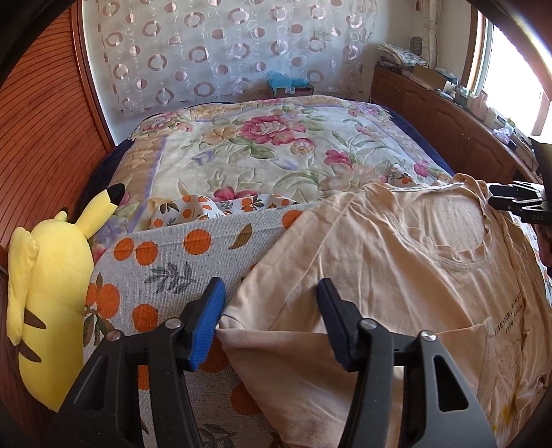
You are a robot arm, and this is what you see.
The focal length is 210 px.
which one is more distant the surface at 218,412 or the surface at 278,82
The surface at 278,82
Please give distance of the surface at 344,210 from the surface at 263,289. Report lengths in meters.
0.086 meters
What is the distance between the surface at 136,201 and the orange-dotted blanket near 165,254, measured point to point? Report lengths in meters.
0.395 meters
